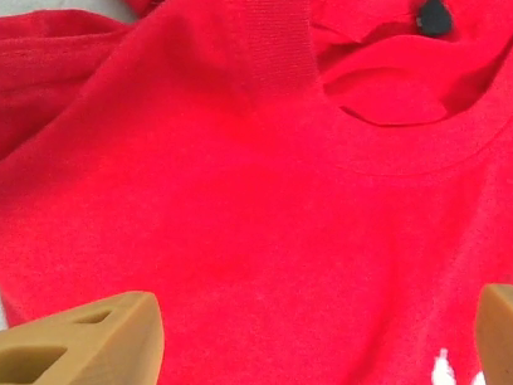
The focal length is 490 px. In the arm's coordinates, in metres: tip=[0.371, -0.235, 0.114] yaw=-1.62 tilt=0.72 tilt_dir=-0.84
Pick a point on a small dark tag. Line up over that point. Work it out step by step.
Small dark tag: pixel (433, 16)
Going straight down, the gripper lands at: (193, 241)
Gap right in the picture ≈ 0.097 m
Gap up in the picture ≈ 0.084 m
Picture right, in the arm's axes = (cos(yaw), sin(yaw)) = (cos(-1.62), sin(-1.62)) = (-0.049, -0.999)
Picture up, in the arm's axes = (-sin(yaw), cos(yaw)) = (0.999, -0.049)
Move = gap right × picture right + gap up × picture up = 0.097 × (-0.049, -0.999) + 0.084 × (0.999, -0.049) = (0.079, -0.101) m
New position = tip + move = (0.371, -0.235) + (0.079, -0.101) = (0.450, -0.336) m
Length of the move = √(0.079² + (-0.101)²) = 0.128 m
Lined up before the move (within 0.02 m)? 0.128 ≥ 0.02, so no
